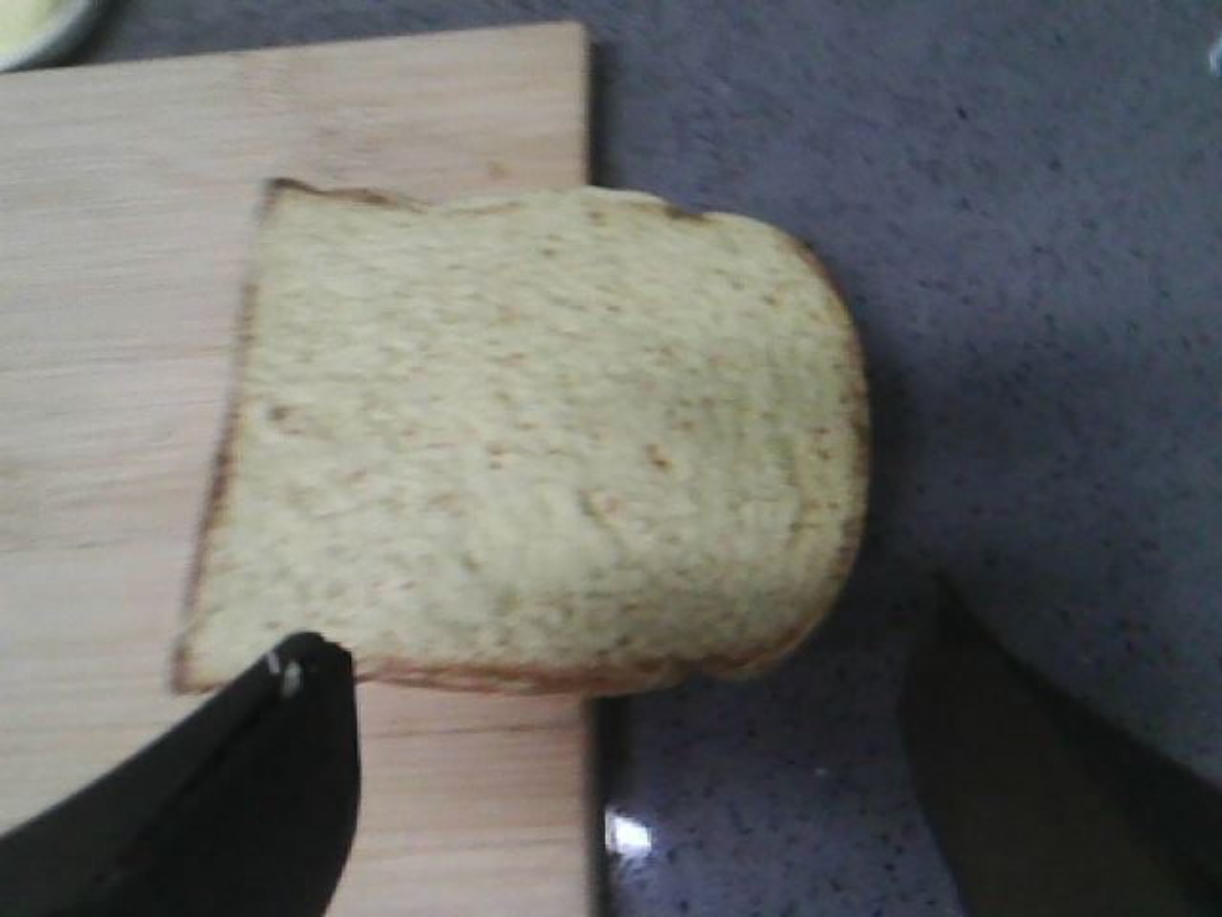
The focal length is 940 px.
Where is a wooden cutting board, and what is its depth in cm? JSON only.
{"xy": [134, 163], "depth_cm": 25.2}
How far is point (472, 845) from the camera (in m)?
0.208
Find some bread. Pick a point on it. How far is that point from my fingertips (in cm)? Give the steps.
Where the fingertips would meet: at (628, 694), depth ≈ 11.7 cm
Bread: at (545, 449), depth ≈ 20.9 cm
Ahead = object depth - fingertip depth = 20.9 - 11.7 = 9.2 cm
Right of the fingertips ≈ -1.6 cm
Down from the fingertips ≈ -2.9 cm
Distance = sqrt(ahead^2 + right^2 + down^2) = sqrt(9.2^2 + (-1.6)^2 + (-2.9)^2) = 9.8 cm
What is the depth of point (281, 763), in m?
0.095
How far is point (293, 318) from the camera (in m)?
0.222
